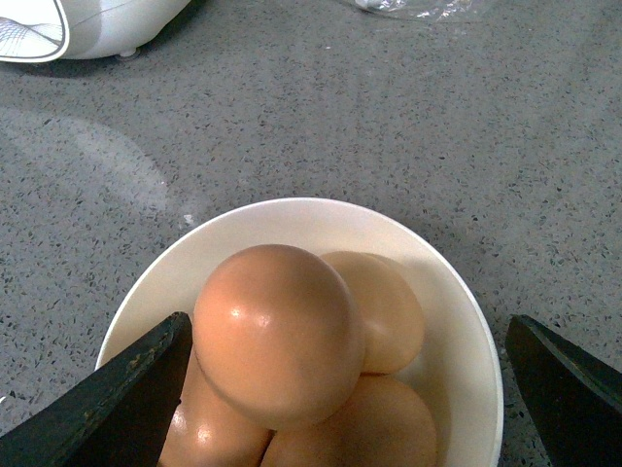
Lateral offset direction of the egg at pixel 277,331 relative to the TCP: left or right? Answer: left
